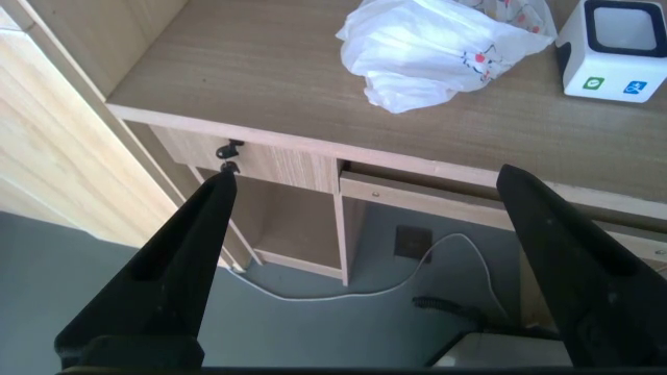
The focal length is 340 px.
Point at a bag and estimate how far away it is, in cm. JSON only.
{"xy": [429, 48], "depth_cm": 36.9}
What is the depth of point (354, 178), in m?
0.507
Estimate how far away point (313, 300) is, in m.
1.030
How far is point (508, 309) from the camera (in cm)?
98.9
